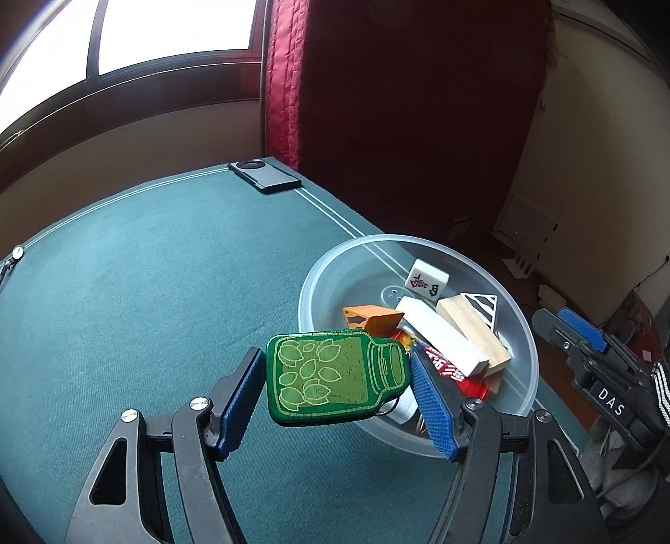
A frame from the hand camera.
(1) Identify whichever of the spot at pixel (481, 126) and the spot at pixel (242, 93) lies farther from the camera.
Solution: My answer is the spot at pixel (481, 126).
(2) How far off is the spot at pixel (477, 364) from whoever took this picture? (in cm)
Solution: 16.2 centimetres.
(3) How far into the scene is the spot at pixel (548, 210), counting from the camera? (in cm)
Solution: Somewhere near 131.5 centimetres.
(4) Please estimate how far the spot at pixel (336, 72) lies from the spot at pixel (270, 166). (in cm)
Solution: Best guess: 23.3 centimetres.
